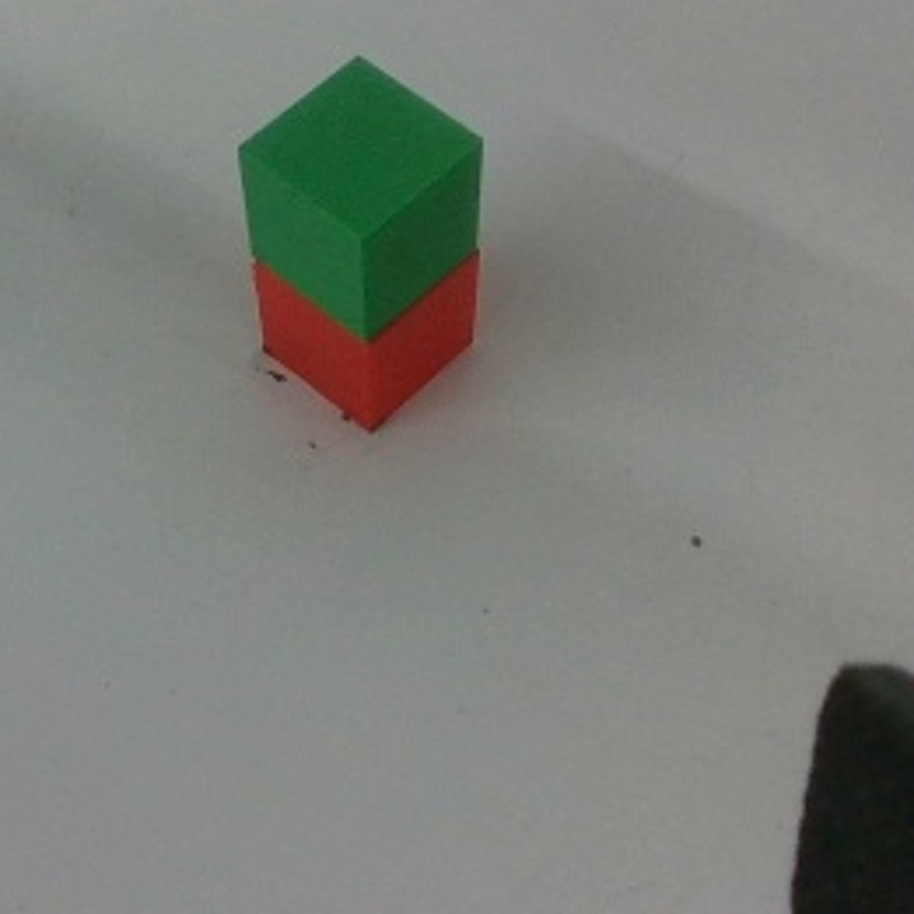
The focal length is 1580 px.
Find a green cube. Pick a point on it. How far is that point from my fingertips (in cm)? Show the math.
Where the fingertips would meet: at (320, 786), depth ≈ 11.9 cm
Green cube: at (358, 169), depth ≈ 43.5 cm
Forward = object depth - fingertip depth = 43.5 - 11.9 = 31.6 cm
Right of the fingertips ≈ 2.8 cm
Down from the fingertips ≈ -8.5 cm
Total distance = sqrt(forward^2 + right^2 + down^2) = sqrt(31.6^2 + 2.8^2 + (-8.5)^2) = 32.8 cm
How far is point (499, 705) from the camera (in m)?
0.455
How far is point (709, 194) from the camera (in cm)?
54.5
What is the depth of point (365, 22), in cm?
60.1
